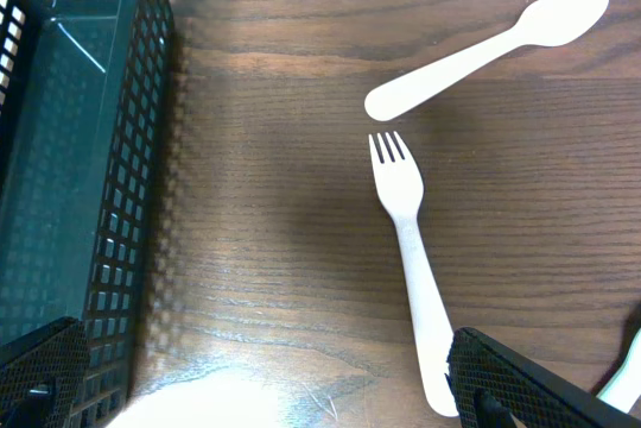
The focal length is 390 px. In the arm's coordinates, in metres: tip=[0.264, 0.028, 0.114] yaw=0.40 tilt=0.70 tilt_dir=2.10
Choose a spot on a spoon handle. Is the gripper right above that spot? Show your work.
Spoon handle: pixel (406, 90)
Where the gripper would land: (290, 334)
Offset right in the image ≈ 0.075 m
Offset up in the image ≈ 0.146 m
Image right, in the arm's axes = (cos(yaw), sin(yaw)) = (cos(0.40), sin(0.40)) = (0.921, 0.389)
Image up, in the arm's axes = (-sin(yaw), cos(yaw)) = (-0.389, 0.921)
Move = offset right × image right + offset up × image up = 0.075 × (0.921, 0.389) + 0.146 × (-0.389, 0.921) = (0.012, 0.164) m
New position = tip + move = (0.264, 0.028) + (0.012, 0.164) = (0.276, 0.192) m
Length of the move = √(0.012² + 0.164²) = 0.164 m
Lined up (within 0.02 m)? 0.164 ≥ 0.02, so no
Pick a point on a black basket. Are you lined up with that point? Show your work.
Black basket: pixel (26, 79)
Where the gripper would land: (290, 334)
Offset right in the image ≈ -0.179 m
Offset up in the image ≈ 0.168 m
Image right, in the arm's axes = (cos(yaw), sin(yaw)) = (cos(0.40), sin(0.40)) = (0.921, 0.389)
Image up, in the arm's axes = (-sin(yaw), cos(yaw)) = (-0.389, 0.921)
Move = offset right × image right + offset up × image up = -0.179 × (0.921, 0.389) + 0.168 × (-0.389, 0.921) = (-0.230, 0.085) m
New position = tip + move = (0.264, 0.028) + (-0.230, 0.085) = (0.034, 0.113) m
Length of the move = √((-0.230)² + 0.085²) = 0.245 m
Lined up (within 0.02 m)? 0.245 ≥ 0.02, so no
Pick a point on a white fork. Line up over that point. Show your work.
White fork: pixel (395, 170)
Where the gripper would land: (290, 334)
Offset right in the image ≈ 0.063 m
Offset up in the image ≈ 0.092 m
Image right, in the arm's axes = (cos(yaw), sin(yaw)) = (cos(0.40), sin(0.40)) = (0.921, 0.389)
Image up, in the arm's axes = (-sin(yaw), cos(yaw)) = (-0.389, 0.921)
Move = offset right × image right + offset up × image up = 0.063 × (0.921, 0.389) + 0.092 × (-0.389, 0.921) = (0.022, 0.109) m
New position = tip + move = (0.264, 0.028) + (0.022, 0.109) = (0.286, 0.137) m
Length of the move = √(0.022² + 0.109²) = 0.111 m
Already lined up (within 0.02 m)? 0.111 ≥ 0.02, so no
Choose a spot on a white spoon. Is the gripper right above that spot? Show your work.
White spoon: pixel (557, 19)
Where the gripper would land: (290, 334)
Offset right in the image ≈ 0.170 m
Offset up in the image ≈ 0.188 m
Image right, in the arm's axes = (cos(yaw), sin(yaw)) = (cos(0.40), sin(0.40)) = (0.921, 0.389)
Image up, in the arm's axes = (-sin(yaw), cos(yaw)) = (-0.389, 0.921)
Move = offset right × image right + offset up × image up = 0.170 × (0.921, 0.389) + 0.188 × (-0.389, 0.921) = (0.083, 0.239) m
New position = tip + move = (0.264, 0.028) + (0.083, 0.239) = (0.347, 0.267) m
Length of the move = √(0.083² + 0.239²) = 0.253 m
Lined up (within 0.02 m)? 0.253 ≥ 0.02, so no
